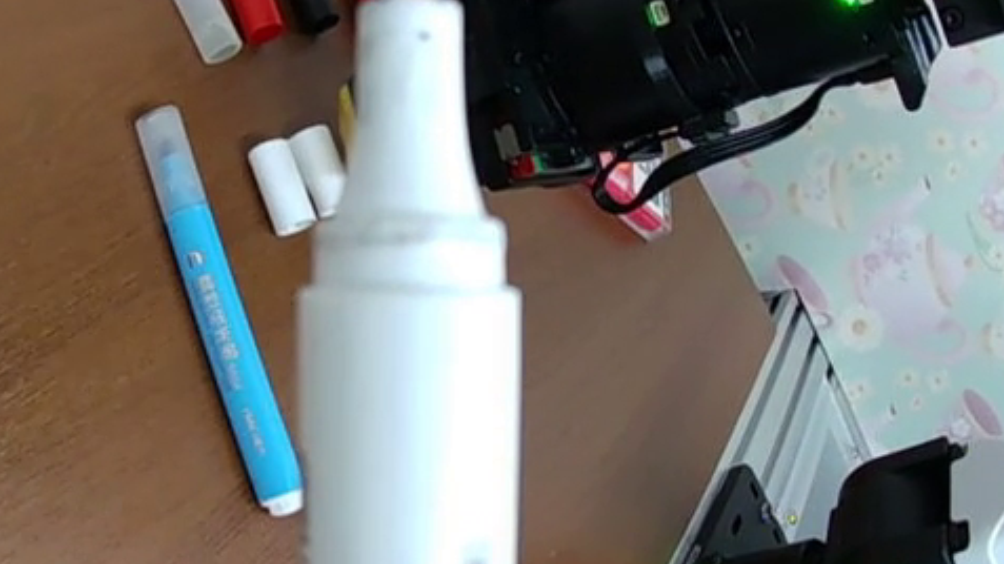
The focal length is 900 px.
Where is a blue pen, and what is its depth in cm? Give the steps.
Location: (215, 304)
Edge pixels: (151, 113), (289, 515)
Size in pixels = √((289 − 151)² + (515 − 113)²) = 425 px
Real size ≈ 13.4 cm
Distance = focal length × real size ÷ size in pixels = 900 × 13.4 ÷ 425 = 28.4 cm
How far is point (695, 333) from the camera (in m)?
0.491
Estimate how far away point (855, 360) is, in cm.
62.4
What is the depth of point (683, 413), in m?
0.455
